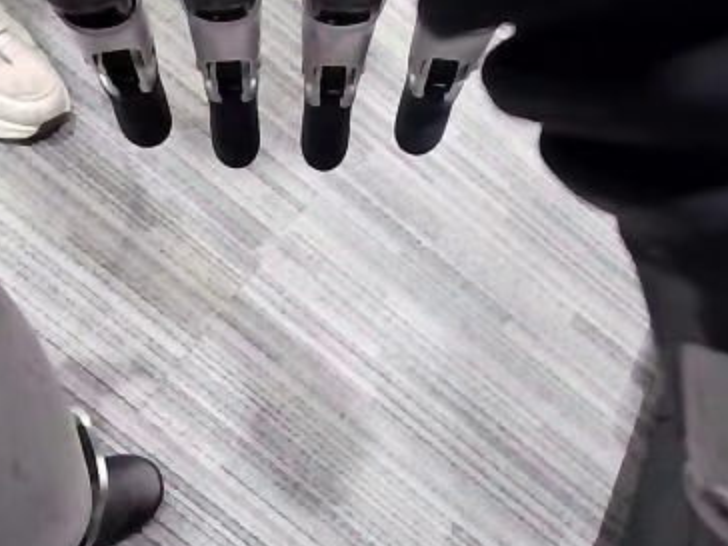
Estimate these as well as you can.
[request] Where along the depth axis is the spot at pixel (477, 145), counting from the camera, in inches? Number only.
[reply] 31.0
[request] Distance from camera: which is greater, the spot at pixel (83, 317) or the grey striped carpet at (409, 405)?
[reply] grey striped carpet at (409, 405)
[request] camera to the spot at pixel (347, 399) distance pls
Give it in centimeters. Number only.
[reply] 59.5
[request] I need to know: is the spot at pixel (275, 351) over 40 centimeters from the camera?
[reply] Yes
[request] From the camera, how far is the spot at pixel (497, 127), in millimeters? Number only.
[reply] 814
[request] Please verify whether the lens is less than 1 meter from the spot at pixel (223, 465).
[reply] Yes
